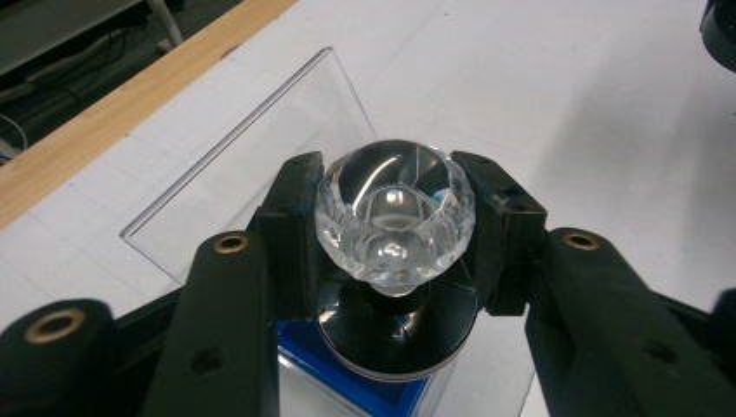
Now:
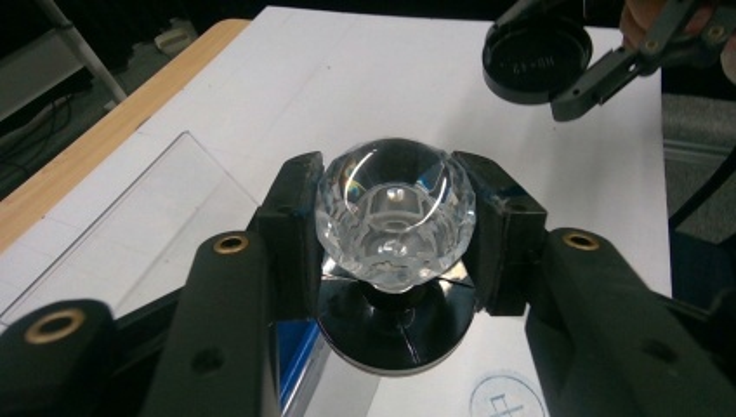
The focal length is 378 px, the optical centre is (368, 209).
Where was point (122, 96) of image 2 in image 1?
[178, 34]
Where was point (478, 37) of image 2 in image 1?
[624, 0]
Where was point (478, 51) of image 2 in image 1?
[625, 16]
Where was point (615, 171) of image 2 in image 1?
out of view
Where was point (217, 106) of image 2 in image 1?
[318, 41]
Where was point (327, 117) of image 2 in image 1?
[446, 67]
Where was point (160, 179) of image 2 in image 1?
[297, 100]
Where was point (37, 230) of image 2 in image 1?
[121, 147]
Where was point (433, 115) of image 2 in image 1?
[574, 81]
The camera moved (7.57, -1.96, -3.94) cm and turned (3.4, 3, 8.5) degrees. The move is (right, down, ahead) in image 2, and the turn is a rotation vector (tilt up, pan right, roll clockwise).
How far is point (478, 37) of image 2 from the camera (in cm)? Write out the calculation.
Same point in image 1: (624, 0)
Lens distortion: small
Without the rotation = (624, 0) rotated by (-3.4, -3, -8.5) degrees = (559, 3)
Shift in x = 559 - 478 = 81 px
Pixels from centre = 559 - 368 = 191 px
Depth = (focal length * move right - pixels from centre * move ahead) / shift = (378 * 7.57 - 191 * (-3.94)) / 81 = (2861.46 - (-752.54)) / 81 = 3614 / 81 = 44.6 cm
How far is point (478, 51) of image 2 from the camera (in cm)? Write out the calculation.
Same point in image 1: (625, 16)
Lens distortion: small
Without the rotation = (625, 16) rotated by (-3.4, -3, -8.5) degrees = (563, 17)
Shift in x = 563 - 478 = 85 px
Pixels from centre = 563 - 368 = 195 px
Depth = (focal length * move right - pixels from centre * move ahead) / shift = (378 * 7.57 - 195 * (-3.94)) / 85 = (2861.46 - (-768.3)) / 85 = 3629.76 / 85 = 42.7 cm
